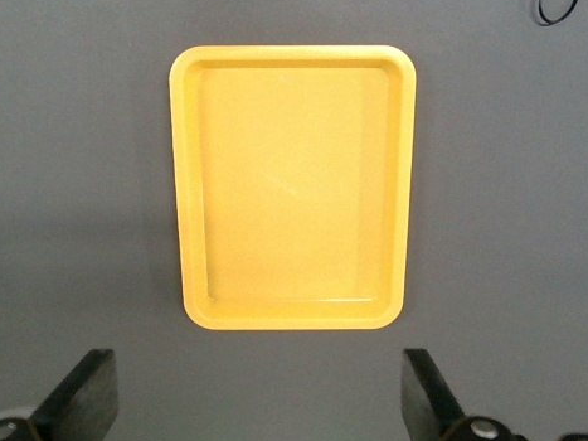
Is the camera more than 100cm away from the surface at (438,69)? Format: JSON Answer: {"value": false}
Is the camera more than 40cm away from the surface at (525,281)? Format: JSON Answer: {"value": true}
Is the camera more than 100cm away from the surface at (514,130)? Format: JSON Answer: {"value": false}
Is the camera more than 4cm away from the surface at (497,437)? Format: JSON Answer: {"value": true}
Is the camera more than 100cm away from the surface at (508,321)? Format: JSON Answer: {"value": false}
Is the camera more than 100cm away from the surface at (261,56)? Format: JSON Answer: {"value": false}
